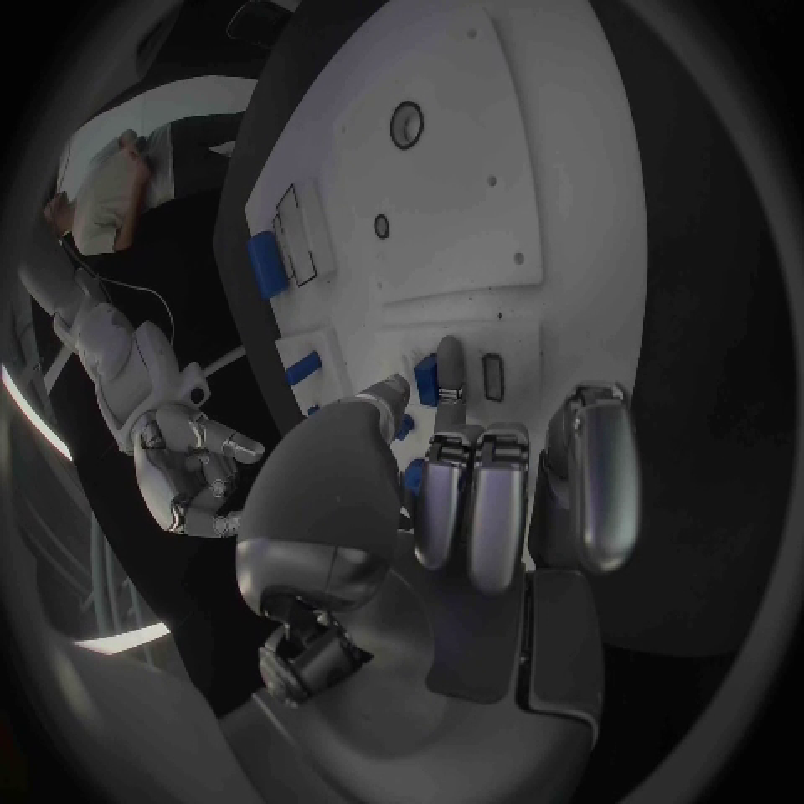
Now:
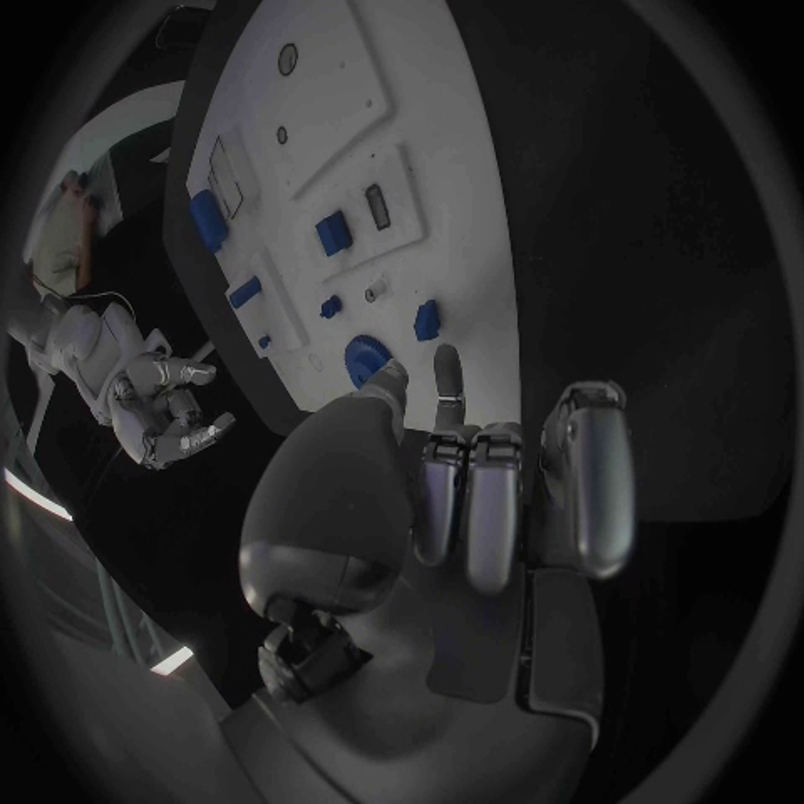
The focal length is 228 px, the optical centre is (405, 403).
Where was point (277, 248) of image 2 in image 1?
[348, 338]
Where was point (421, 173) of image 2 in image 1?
[555, 370]
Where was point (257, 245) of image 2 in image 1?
[322, 320]
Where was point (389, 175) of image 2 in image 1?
[520, 356]
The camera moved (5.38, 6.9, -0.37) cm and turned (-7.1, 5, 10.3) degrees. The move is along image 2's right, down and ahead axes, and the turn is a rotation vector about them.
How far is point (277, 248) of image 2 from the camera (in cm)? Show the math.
In image 1: (348, 338)
Lens distortion: too large to triangulate
Depth ≈ 19.7 cm
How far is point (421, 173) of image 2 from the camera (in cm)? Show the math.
In image 1: (555, 370)
Lens distortion: too large to triangulate
Depth ≈ 10.8 cm
